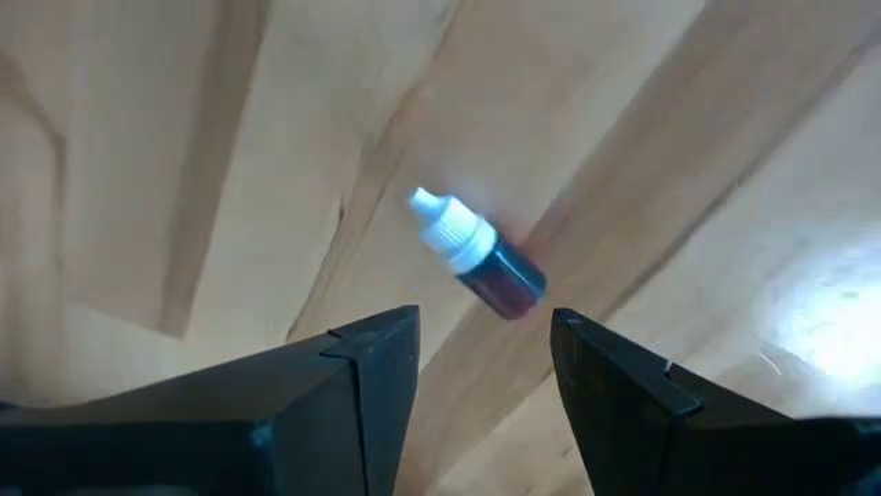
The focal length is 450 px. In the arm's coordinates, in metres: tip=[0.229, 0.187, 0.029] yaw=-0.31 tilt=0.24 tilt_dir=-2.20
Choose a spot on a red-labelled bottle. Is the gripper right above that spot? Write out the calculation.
Red-labelled bottle: pixel (487, 263)
Spot straight below the gripper: (491, 279)
Offset right in the picture ≈ -0.002 m
Offset up in the picture ≈ 0.005 m
Picture right, in the arm's axes = (cos(yaw), sin(yaw)) = (cos(-0.31), sin(-0.31)) = (0.952, -0.305)
Picture up, in the arm's axes = (-sin(yaw), cos(yaw)) = (0.305, 0.952)
Move = offset right × picture right + offset up × picture up = -0.002 × (0.952, -0.305) + 0.005 × (0.305, 0.952) = (0.000, 0.005) m
New position = tip + move = (0.229, 0.187) + (0.000, 0.005) = (0.229, 0.192) m
Length of the move = √(0.000² + 0.005²) = 0.005 m
Lined up (within 0.02 m)? 0.005 < 0.02, so yes
